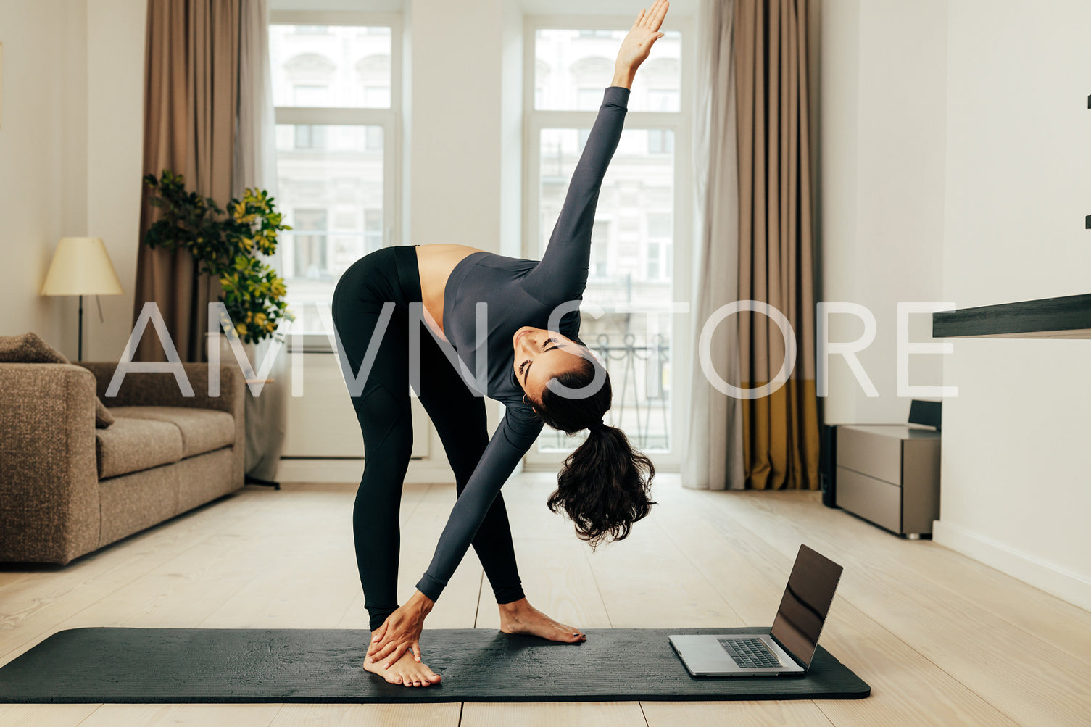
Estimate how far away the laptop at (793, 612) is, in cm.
162.4
